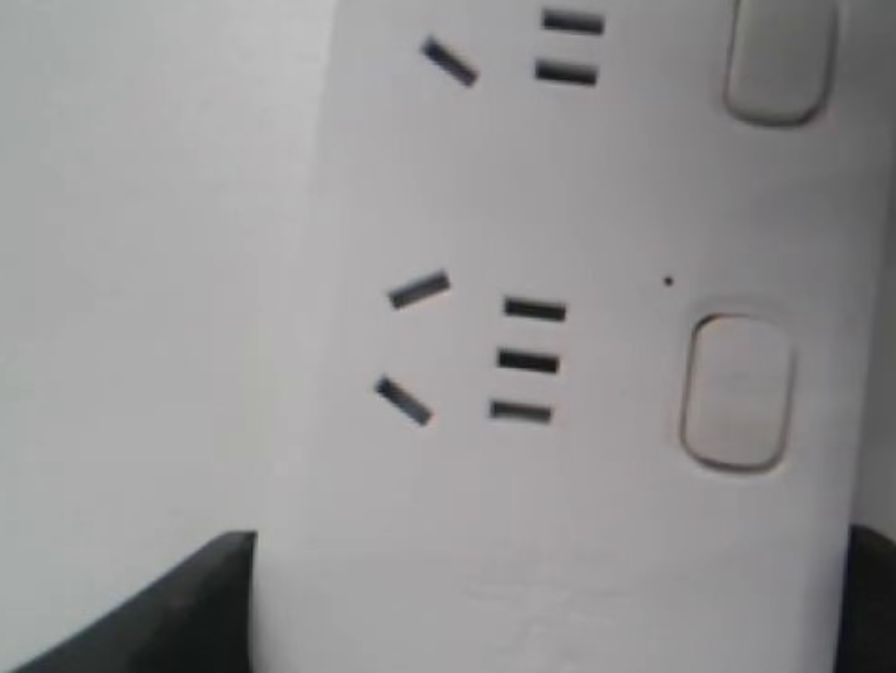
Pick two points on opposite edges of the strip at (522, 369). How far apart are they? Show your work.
Actual size ≈ 6.7 cm
Edges: (313, 345), (861, 408)
Apparent size = √((861 - 313)² + (408 - 345)²) = 552 px
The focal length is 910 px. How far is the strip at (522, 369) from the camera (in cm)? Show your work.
Distance from the camera = focal length · actual size / apparent size = 910 · 6.7 / 552 = 11.0 cm
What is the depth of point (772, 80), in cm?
11.4
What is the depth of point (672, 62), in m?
0.114
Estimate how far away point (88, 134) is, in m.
0.146
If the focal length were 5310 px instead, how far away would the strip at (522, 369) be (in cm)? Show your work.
Distance from the camera = focal length · actual size / apparent size = 5310 · 6.7 / 552 = 64.5 cm
